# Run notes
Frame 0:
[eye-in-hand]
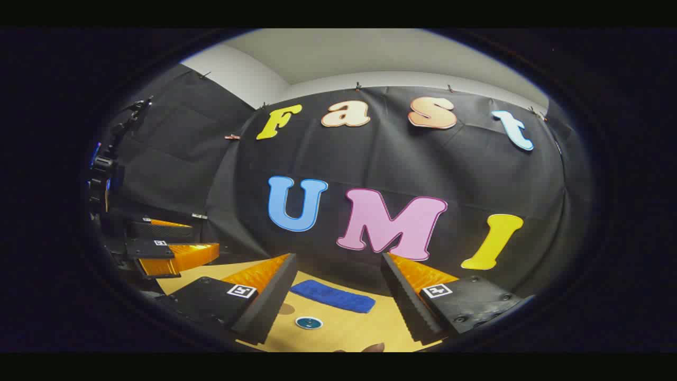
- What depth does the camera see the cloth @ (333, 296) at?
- 0.669 meters
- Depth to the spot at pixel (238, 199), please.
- 1.020 meters
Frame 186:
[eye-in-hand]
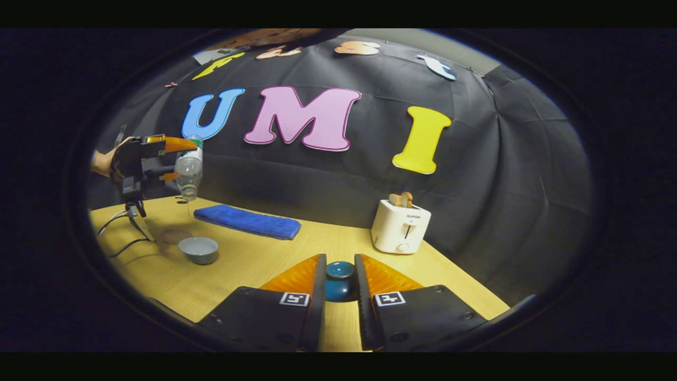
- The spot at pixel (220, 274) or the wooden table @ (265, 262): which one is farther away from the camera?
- the wooden table @ (265, 262)
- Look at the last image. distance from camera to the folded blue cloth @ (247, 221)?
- 0.485 meters
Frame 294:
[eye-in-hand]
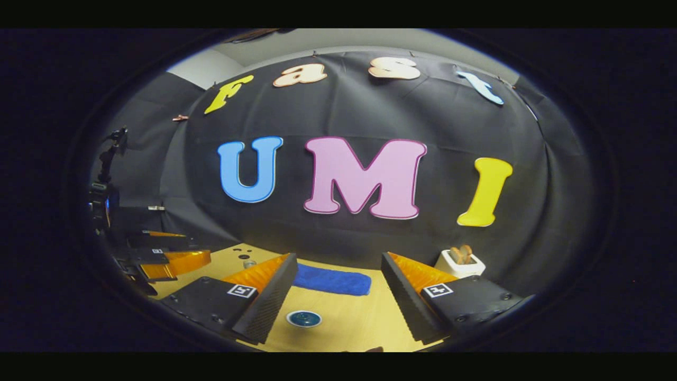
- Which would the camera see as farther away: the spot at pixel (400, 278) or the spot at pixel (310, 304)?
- the spot at pixel (310, 304)
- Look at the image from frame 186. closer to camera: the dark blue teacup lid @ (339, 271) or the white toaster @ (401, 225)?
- the dark blue teacup lid
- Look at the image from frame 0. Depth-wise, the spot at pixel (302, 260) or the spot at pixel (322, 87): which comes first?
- the spot at pixel (302, 260)
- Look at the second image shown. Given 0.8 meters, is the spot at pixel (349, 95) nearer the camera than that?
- yes
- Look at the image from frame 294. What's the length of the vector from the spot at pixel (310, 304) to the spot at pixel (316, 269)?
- 0.224 meters
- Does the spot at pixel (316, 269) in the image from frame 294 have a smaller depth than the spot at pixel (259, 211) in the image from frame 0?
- yes
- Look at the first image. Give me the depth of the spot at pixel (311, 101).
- 1.043 meters
